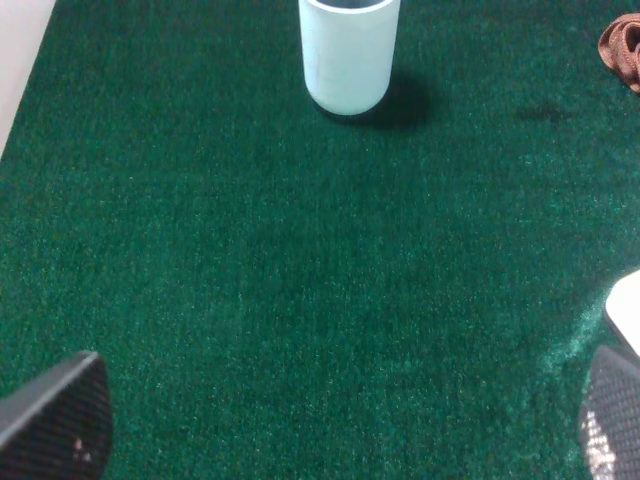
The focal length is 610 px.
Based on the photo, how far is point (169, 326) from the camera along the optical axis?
0.395 metres

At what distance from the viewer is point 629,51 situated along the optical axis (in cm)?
49.6

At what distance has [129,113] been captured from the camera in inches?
19.51

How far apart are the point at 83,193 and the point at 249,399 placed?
204 mm

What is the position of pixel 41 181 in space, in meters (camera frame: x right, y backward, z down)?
(-0.208, -0.459, -0.042)

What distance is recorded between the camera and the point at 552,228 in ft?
1.419

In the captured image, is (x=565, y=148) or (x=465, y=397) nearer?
(x=465, y=397)

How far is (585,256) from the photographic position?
0.420 meters

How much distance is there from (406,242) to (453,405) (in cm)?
11.6

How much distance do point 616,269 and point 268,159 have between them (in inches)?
10.20

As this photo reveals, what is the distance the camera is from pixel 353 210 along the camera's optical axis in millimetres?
443

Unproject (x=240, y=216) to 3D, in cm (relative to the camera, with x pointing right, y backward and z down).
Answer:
(-5.7, -44.1, -1.5)

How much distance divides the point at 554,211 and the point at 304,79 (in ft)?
0.746

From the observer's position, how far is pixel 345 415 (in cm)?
36.3

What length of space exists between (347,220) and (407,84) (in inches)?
5.77

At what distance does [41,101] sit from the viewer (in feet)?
1.650

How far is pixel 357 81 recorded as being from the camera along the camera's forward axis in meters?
0.455

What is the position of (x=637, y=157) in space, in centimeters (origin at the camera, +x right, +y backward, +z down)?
(24.1, -46.6, -6.1)

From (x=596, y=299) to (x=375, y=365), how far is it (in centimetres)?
15.4

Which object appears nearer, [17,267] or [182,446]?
[182,446]

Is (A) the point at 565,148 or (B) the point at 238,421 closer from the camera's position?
(B) the point at 238,421
